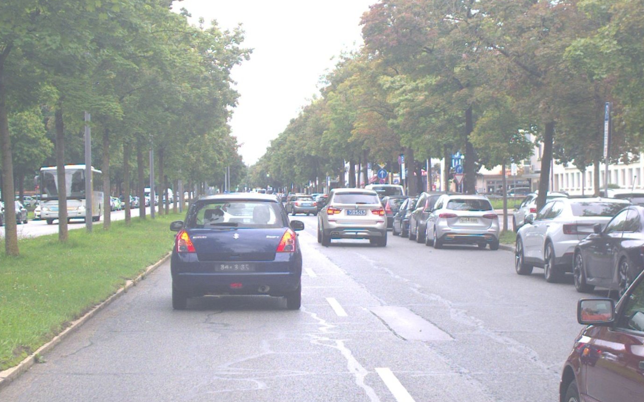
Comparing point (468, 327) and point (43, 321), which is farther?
point (468, 327)

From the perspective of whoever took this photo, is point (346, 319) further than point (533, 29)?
No

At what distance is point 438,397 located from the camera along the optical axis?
11.9 meters

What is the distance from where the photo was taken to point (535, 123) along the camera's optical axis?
5073 cm

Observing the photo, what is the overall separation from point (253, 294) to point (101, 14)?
18.1 feet

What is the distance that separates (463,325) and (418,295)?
5.48m

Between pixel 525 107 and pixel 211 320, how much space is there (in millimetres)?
32137

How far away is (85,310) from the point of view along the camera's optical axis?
59.2ft

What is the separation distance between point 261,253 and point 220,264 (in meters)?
0.54

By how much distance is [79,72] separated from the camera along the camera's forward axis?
30062mm

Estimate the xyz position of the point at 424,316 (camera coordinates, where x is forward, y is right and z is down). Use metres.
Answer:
(19.72, 1.26, 1.41)

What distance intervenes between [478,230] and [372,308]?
77.4 ft

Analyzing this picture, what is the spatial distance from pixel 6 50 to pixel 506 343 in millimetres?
15348

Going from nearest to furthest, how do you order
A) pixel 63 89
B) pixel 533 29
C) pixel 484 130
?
pixel 63 89 → pixel 533 29 → pixel 484 130

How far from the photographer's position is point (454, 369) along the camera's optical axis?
1402 cm

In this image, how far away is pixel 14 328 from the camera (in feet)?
48.2

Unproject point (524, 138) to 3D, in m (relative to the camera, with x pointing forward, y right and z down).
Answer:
(52.22, 6.57, -2.01)

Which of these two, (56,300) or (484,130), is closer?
(56,300)

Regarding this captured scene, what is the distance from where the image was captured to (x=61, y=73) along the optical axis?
31029mm

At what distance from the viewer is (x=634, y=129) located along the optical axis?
3085cm

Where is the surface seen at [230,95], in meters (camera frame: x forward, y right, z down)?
(63.19, -3.61, -4.15)

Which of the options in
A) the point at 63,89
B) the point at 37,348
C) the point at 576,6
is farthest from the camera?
the point at 576,6

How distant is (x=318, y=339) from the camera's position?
16.4m
